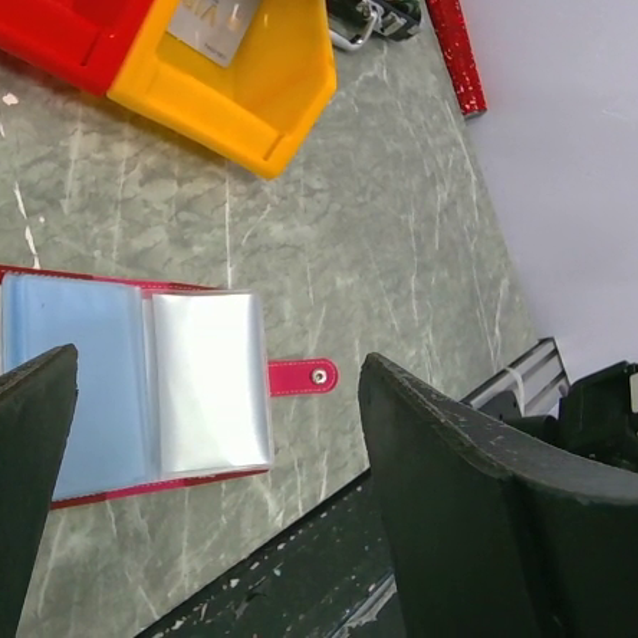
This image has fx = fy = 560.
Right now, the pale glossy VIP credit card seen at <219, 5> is 0.295 metres from the gripper tips.
